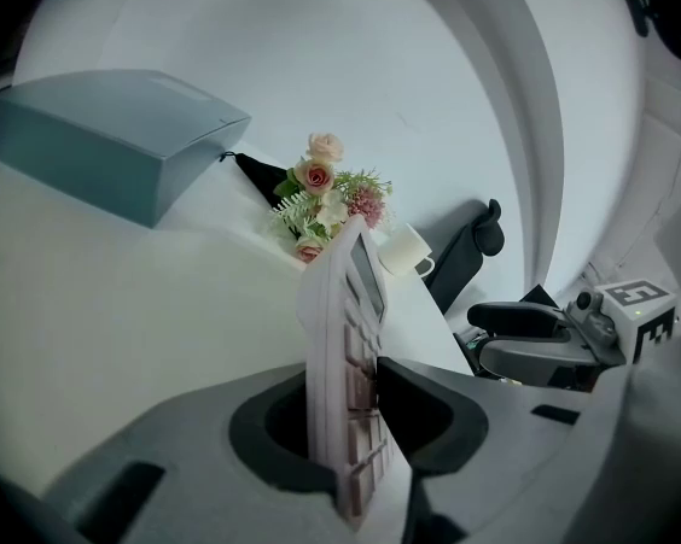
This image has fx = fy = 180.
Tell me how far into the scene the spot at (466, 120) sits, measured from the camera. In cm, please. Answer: 37.4
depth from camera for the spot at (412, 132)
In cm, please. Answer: 40.5
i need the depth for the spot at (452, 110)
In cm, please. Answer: 35.6
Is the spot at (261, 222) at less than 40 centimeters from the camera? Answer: yes
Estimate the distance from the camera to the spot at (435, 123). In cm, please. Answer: 38.8
